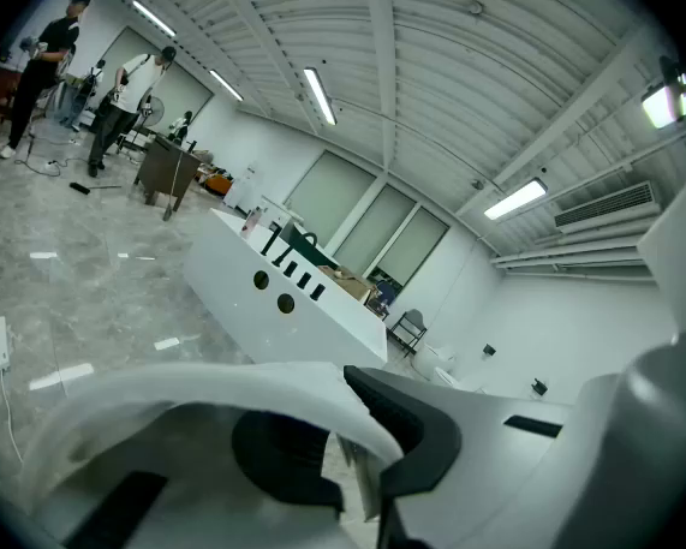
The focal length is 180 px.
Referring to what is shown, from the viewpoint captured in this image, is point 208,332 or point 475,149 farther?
point 475,149

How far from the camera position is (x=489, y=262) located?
3.25m

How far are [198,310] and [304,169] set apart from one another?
4.16 m

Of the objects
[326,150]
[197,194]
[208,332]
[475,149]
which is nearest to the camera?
[208,332]

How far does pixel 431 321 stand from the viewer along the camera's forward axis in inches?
136.34

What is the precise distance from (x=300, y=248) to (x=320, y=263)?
19.35 inches

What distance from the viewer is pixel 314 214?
162.56 inches

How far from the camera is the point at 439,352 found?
2908 millimetres

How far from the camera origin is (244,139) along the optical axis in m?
4.37

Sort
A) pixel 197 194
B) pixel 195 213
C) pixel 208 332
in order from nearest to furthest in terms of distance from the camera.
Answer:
pixel 208 332
pixel 195 213
pixel 197 194

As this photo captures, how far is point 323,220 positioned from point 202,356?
373.0 cm

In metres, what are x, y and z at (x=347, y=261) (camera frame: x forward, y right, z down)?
(3.999, 0.107, -0.292)

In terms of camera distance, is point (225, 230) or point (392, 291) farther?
point (392, 291)

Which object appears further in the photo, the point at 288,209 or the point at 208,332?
the point at 288,209

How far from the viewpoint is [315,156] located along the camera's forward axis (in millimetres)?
4026

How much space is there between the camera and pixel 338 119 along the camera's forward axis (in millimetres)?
3107

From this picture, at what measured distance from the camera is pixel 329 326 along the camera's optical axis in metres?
0.89

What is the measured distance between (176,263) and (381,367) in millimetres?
1697

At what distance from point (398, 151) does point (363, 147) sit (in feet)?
3.15

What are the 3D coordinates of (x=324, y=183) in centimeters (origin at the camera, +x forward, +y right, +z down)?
(408.6, -42.3, -219.4)

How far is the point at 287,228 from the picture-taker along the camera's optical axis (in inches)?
148.60

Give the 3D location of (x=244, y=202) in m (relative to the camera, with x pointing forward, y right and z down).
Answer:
(4.329, -2.624, -1.946)

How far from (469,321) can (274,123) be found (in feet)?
23.42
